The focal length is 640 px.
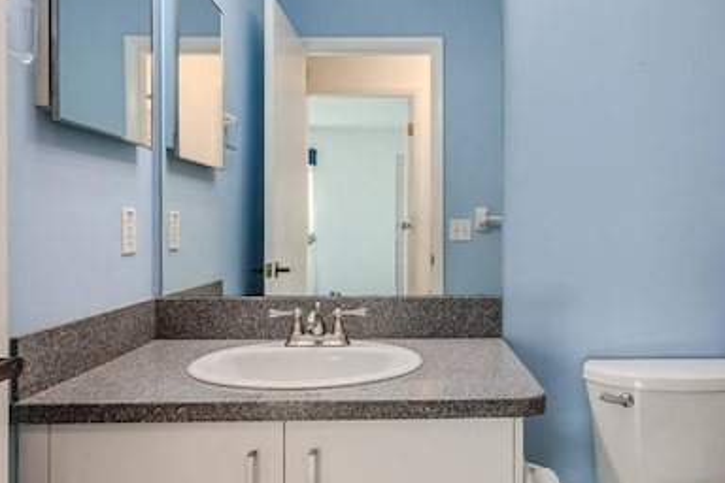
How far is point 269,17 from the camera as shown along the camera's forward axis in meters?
1.70

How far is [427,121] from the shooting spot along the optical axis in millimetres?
1743

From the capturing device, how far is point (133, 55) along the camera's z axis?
1.49 m

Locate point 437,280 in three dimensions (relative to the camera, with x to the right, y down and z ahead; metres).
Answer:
(0.20, 0.10, 1.74)

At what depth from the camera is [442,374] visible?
53.0 inches

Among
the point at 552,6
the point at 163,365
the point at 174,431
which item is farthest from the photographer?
the point at 552,6

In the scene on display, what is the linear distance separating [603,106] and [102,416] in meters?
1.42

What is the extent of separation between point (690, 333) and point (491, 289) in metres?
0.54

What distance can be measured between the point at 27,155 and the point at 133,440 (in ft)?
1.80

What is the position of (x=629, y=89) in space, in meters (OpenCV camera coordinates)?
(0.71, -0.41, 1.72)

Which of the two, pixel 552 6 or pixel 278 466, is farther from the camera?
pixel 552 6

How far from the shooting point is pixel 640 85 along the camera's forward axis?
172 centimetres

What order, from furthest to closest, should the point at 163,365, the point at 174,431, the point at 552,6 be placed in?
the point at 552,6
the point at 163,365
the point at 174,431

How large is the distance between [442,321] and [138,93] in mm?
977

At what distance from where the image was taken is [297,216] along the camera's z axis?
1761 mm

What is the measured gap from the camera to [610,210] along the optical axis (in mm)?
1738

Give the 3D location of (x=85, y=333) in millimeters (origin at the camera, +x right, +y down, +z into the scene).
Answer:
(-580, 190, 1319)

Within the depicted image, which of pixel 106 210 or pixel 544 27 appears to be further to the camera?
pixel 544 27

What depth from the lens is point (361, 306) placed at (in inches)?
68.0

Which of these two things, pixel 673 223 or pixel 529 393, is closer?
pixel 529 393

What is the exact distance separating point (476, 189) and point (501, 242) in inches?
6.2

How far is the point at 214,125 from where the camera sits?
1.73m

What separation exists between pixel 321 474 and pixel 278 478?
78 millimetres
